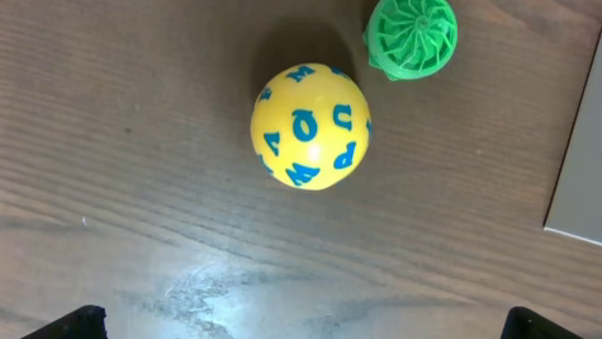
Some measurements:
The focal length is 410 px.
### For this image, determine the depth of the green ribbed ball at pixel (409,32).
23.1cm.

### What's the depth to the surface at (102,41)?
24.7cm.

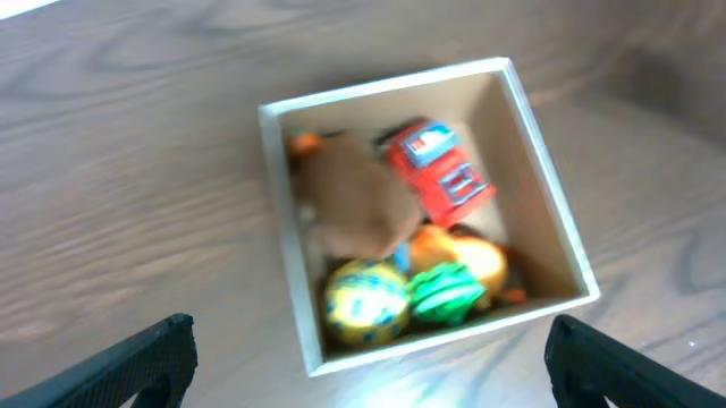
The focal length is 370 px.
### For this image, determine the depth of the green toy at pixel (440,291).
25.4cm.

### What's the depth to the yellow ball at pixel (365,300)?
25.1cm.

